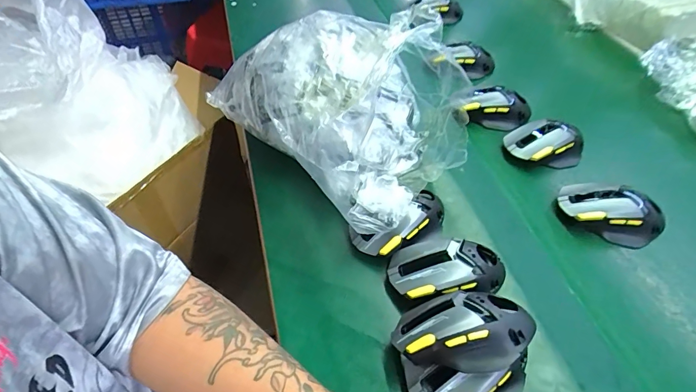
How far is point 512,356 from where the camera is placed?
0.317 meters

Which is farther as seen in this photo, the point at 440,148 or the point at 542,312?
the point at 440,148

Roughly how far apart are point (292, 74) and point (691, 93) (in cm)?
54.7

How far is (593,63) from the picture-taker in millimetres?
735

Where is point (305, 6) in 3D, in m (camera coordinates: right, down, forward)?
(-0.117, -0.527, 1.109)

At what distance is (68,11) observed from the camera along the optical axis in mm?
723

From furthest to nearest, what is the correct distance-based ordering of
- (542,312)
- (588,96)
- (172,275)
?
(588,96)
(542,312)
(172,275)

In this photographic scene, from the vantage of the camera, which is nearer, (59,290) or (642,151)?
(59,290)

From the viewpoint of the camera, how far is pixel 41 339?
0.245 metres

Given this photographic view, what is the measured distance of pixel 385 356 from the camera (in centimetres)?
37.2

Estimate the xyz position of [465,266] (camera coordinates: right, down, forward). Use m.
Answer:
(0.114, 0.069, 0.386)

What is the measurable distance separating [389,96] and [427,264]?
0.198 m

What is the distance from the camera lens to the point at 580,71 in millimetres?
782

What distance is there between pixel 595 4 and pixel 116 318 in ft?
2.700

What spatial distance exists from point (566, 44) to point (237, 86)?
648 millimetres

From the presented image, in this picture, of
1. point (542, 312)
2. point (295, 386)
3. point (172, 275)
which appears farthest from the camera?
point (542, 312)

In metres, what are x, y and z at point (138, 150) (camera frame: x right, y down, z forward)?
(-0.394, -0.085, 0.745)

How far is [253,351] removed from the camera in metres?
0.317

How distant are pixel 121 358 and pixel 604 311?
0.436 meters

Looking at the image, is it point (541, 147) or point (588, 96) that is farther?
point (588, 96)

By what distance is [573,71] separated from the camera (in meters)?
0.804

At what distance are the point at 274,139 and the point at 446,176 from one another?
8.52 inches

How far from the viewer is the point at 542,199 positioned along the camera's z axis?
1.599ft
